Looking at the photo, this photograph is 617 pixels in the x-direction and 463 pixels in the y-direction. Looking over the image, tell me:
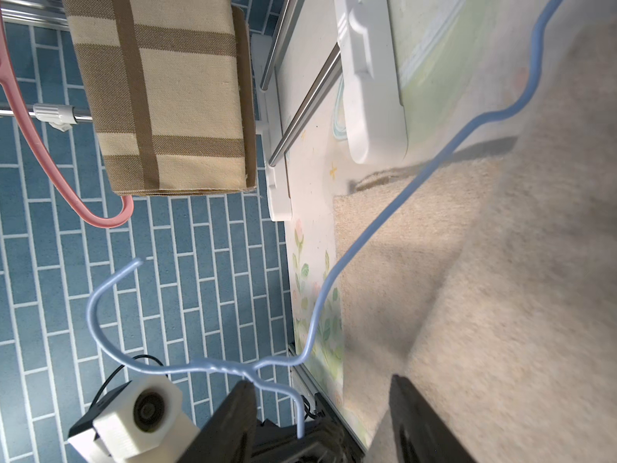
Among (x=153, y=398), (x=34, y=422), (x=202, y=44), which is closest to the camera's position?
(x=153, y=398)

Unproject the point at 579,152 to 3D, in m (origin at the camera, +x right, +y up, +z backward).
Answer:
(0.106, 0.029, -0.099)

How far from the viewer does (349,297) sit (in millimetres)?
312

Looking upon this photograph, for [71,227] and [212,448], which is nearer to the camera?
[212,448]

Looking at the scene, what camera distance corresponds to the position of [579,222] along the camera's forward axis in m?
0.097

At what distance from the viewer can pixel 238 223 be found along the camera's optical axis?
0.665m

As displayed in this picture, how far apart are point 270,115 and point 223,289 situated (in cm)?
40.0

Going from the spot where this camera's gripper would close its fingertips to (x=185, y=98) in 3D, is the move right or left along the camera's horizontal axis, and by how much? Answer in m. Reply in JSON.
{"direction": "left", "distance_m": 0.203}

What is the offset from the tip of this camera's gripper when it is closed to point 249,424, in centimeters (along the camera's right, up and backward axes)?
(-2.3, -0.7, 0.8)

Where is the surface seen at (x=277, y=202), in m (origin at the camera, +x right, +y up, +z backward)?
(-0.067, 0.057, -0.567)

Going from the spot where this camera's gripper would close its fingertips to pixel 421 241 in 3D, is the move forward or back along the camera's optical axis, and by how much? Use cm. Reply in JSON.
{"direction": "forward", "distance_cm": 10.5}

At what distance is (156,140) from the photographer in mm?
432

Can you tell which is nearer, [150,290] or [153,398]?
[153,398]

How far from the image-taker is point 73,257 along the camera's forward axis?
549 mm

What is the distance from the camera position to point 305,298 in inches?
21.28

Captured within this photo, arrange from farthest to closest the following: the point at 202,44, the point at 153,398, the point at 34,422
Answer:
the point at 34,422 → the point at 202,44 → the point at 153,398

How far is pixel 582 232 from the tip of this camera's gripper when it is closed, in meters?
0.114

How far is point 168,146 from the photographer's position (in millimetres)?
439

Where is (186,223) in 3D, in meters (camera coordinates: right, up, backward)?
(-0.288, 0.015, -0.624)

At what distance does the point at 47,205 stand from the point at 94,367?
12.90 inches

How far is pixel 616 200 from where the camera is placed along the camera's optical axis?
8.9 centimetres

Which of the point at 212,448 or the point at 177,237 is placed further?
the point at 177,237

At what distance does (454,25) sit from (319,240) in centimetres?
30.6

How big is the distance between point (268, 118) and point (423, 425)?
0.573 m

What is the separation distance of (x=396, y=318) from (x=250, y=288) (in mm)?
507

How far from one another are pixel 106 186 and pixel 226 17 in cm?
40.3

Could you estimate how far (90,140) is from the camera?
0.561 m
